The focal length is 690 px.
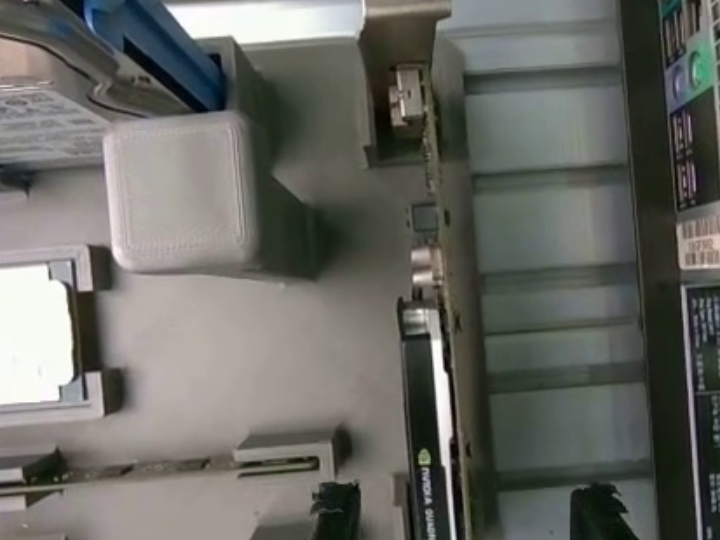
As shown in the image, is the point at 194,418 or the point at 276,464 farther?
the point at 194,418

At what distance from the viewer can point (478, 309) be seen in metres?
0.267

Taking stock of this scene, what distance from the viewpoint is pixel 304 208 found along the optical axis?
25.7 centimetres

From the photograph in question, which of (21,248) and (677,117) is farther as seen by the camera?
(21,248)

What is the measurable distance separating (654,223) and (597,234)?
24 millimetres

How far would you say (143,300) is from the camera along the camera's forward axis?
27.4 centimetres

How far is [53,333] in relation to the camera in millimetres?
261

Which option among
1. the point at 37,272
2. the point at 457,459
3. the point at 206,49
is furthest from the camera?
the point at 37,272

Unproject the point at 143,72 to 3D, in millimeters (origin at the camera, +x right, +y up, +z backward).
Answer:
(-53, 49, -179)

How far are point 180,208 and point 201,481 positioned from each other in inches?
6.76

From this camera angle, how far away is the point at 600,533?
116 millimetres

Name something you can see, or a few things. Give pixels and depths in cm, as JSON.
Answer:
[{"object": "gpu", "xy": [434, 396], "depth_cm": 18.9}, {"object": "processor chip", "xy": [13, 333], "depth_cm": 26.2}, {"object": "grey holder", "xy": [311, 352], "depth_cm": 27.0}]

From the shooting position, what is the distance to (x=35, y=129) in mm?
212

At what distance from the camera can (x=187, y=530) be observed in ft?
0.886

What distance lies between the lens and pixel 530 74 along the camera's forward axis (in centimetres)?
26.9

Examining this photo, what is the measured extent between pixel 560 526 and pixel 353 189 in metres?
0.158

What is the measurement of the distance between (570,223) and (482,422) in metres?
0.086

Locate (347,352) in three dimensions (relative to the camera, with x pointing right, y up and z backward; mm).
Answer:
(-4, -32, -269)
